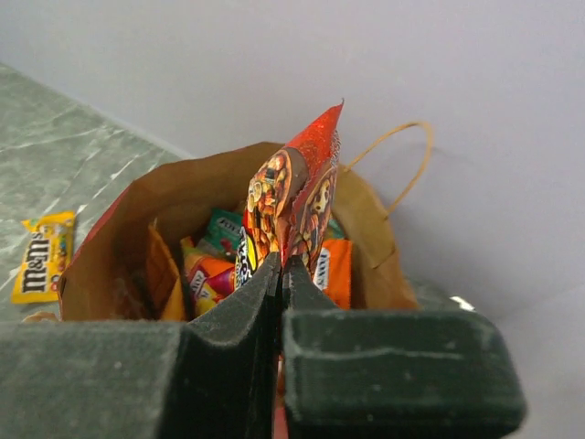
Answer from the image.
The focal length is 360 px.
Could you figure out which of point <337, 216> and point <411, 85> is farther away?
Point <337, 216>.

Could you estimate how far the tan handle at <403, 155> is from the camera in inches? Roughly is fine.
17 inches.

Compute the depth of point <65, 78> in camera coordinates. Use inches. Roughly is fine.
24 inches.

Less than 10 inches from the camera: is that where point <127, 133> is? Reply YES or NO.
NO.

What's the camera depth reading for point <393, 109> in inches? Roughly is fine.
15 inches.

quick check: point <509, 130> or point <29, 61> closer to cam?
Point <509, 130>.

